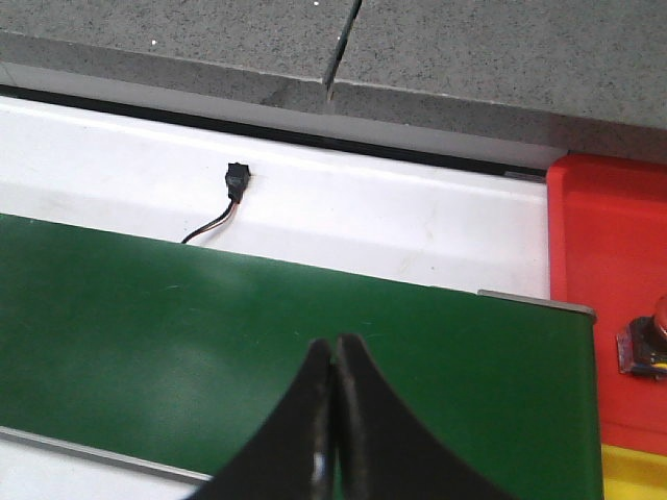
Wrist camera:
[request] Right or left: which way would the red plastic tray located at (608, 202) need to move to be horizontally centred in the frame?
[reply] left
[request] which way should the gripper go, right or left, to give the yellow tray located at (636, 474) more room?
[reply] left
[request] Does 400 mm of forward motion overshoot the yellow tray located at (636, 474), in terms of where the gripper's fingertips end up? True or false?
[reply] True.
